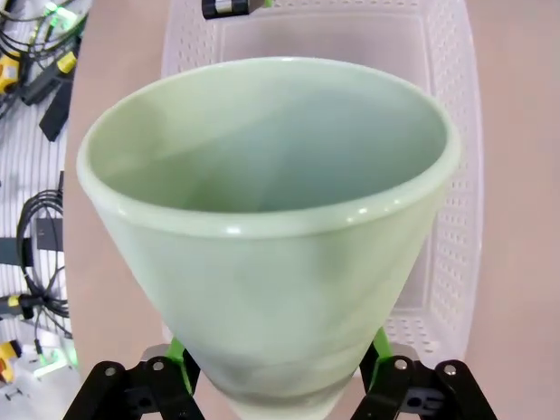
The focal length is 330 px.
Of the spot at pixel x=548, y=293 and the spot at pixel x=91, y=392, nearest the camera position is the spot at pixel x=91, y=392.
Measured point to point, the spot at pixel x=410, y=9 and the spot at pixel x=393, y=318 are 27.8 cm apart.
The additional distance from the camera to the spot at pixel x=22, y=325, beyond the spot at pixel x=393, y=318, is 27.1 cm.
